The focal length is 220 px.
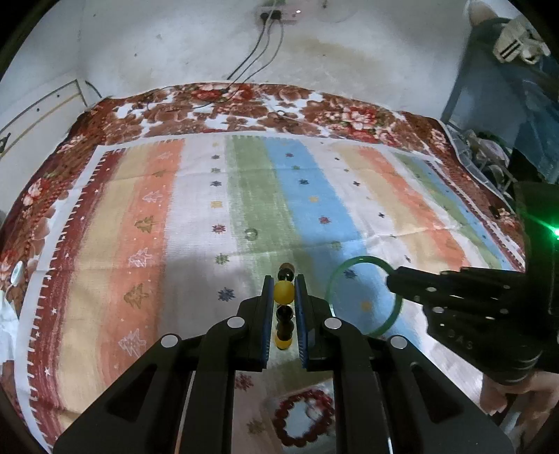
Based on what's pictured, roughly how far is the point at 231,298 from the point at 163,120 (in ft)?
2.176

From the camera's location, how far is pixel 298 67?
0.784 m

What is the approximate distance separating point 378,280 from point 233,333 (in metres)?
0.313

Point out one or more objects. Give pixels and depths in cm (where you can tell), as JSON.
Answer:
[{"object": "striped cloth", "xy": [140, 227], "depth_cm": 31.2}, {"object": "red beaded bracelet", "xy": [283, 416]}, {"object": "green bangle", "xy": [337, 279]}, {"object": "small clear ring", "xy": [251, 233]}]

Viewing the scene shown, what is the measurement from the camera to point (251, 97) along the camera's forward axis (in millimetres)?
775

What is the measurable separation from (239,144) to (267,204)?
0.249 metres

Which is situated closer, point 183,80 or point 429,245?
point 429,245

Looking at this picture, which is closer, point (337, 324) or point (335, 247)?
point (337, 324)

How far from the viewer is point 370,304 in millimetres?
292

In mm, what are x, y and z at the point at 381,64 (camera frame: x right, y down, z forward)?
(511, -864, 782)

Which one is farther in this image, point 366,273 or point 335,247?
point 335,247

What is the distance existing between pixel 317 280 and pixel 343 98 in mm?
923

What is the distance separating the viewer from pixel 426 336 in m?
0.254

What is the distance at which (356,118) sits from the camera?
0.811 m

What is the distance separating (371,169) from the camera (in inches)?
23.11

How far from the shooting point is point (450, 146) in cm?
90.7

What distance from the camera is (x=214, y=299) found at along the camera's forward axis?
0.860ft

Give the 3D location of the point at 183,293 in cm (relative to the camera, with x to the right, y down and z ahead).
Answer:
(-13.3, 8.4, 25.7)
